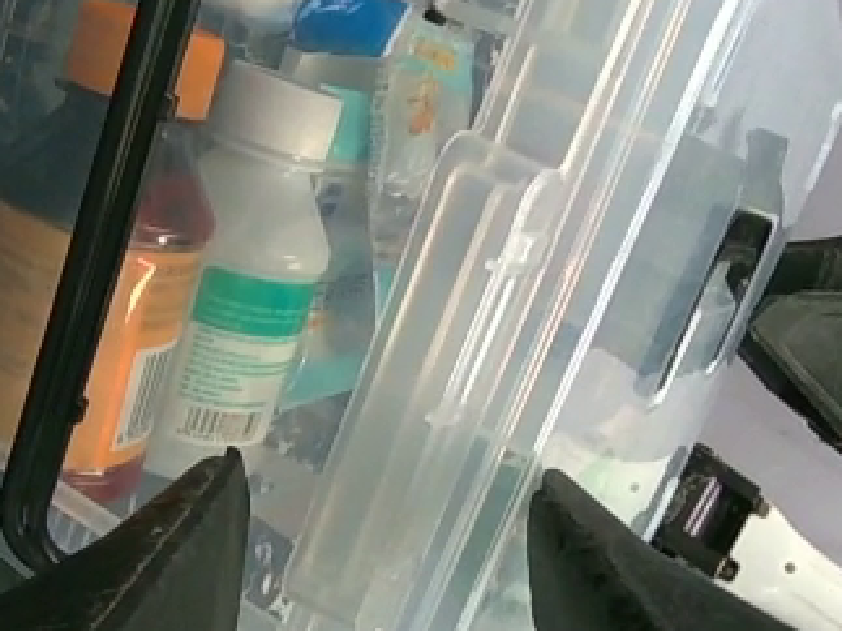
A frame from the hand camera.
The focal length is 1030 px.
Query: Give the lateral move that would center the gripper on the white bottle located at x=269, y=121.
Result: Left: 2.1 cm
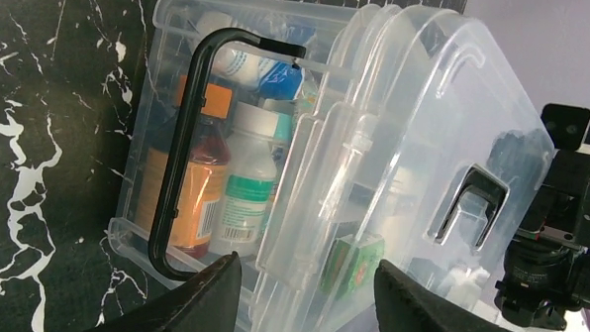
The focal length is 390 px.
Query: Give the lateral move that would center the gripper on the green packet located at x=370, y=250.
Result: Right: 2.8 cm
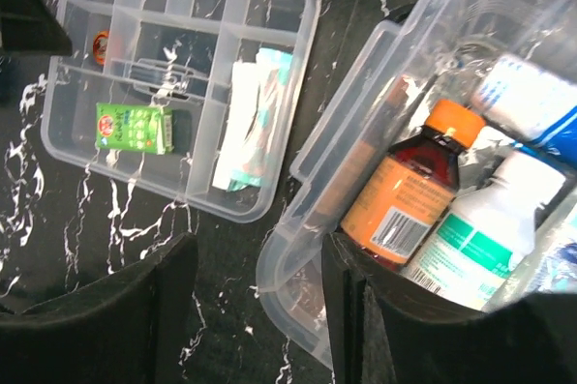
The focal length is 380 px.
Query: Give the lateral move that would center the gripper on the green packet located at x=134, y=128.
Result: Left: 9.7 cm
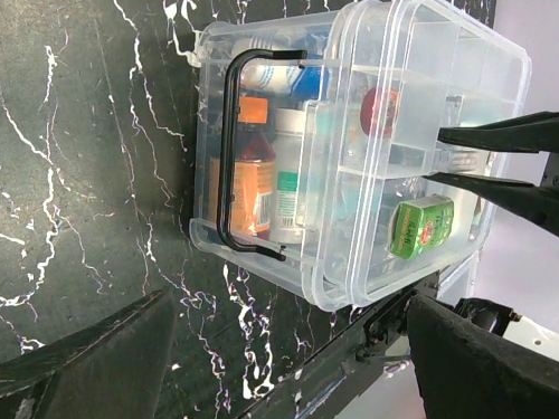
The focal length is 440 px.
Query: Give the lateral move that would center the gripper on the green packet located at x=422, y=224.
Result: Right: 8.0 cm
